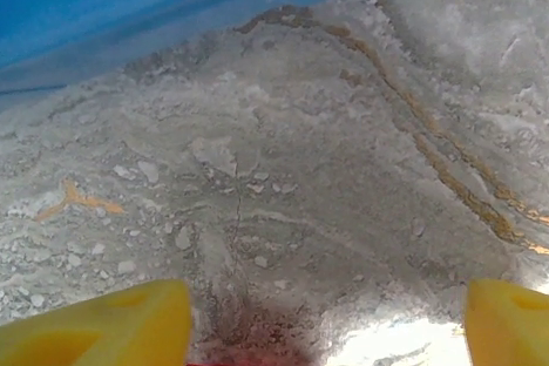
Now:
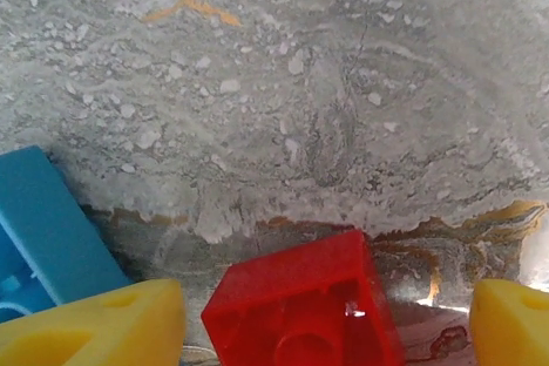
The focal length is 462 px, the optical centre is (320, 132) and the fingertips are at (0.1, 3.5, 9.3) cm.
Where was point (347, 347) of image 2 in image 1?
out of view
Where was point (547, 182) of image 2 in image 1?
[438, 314]
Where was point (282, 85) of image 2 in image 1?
[173, 259]
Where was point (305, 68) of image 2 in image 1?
[191, 242]
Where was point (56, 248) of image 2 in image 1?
out of view
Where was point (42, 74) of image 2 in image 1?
out of view
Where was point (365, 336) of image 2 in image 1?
out of view
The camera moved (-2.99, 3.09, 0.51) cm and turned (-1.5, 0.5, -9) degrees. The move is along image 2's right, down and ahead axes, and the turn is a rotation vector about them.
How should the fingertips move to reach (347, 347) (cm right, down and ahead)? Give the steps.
In image 1: out of view, so can't triangulate
Depth by eye ≈ 9.1 cm
Right of the camera = (x - centre x) * depth / focal length = (347 - 320) * 9.1 / 462 = 0.5 cm
Down from the camera = (y - centre y) * depth / focal length = (347 - 132) * 9.1 / 462 = 4.2 cm
From the fingertips = (right, down, depth) - fingertips = (0.5, 4.2, 9.1) - (0.1, 3.5, 9.3) = (0.4, 0.7, -0.2) cm
Is that point where the fingertips would close? yes
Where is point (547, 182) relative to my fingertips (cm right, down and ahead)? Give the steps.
In image 1: (438, 314)
Lens distortion: small
With the camera's turn undone = (438, 314) rotated by (1.5, -0.5, 9) degrees = (404, 316)
Disparity in x = 404 - 547 = -143 px
Pixels from centre = 404 - 320 = 84 px
Depth = (focal length * move right - pixels from centre * move ahead) / disparity = (462 * (-2.99) - 84 * 0.51) / (-143) = (-1381.38 - 42.84) / (-143) = -1424.22 / (-143) = 10.0 cm
Right of the camera = (x - centre x) * depth / focal length = (547 - 320) * 10.0 / 462 = 4.9 cm
Down from the camera = (y - centre y) * depth / focal length = (182 - 132) * 10.0 / 462 = 1.1 cm
From the fingertips = (right, down, depth) - fingertips = (4.9, 1.1, 10.0) - (0.1, 3.5, 9.3) = (4.8, -2.4, 0.7) cm
Is that point where the fingertips would close? no
